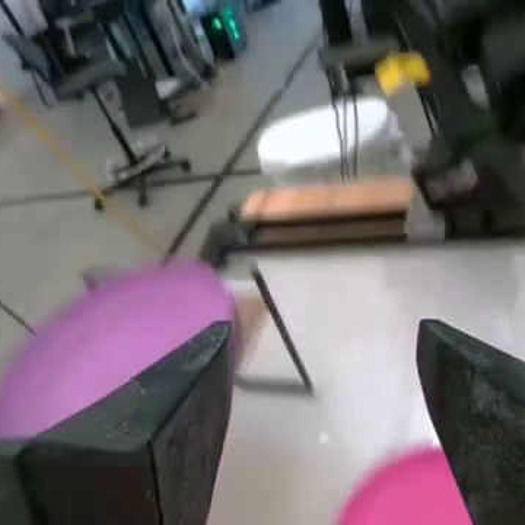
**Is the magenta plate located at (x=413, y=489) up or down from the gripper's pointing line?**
down

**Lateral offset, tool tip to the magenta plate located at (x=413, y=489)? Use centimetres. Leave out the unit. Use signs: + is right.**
+9.7

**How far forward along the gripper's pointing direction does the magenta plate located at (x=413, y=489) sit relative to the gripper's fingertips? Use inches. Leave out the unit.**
8.4

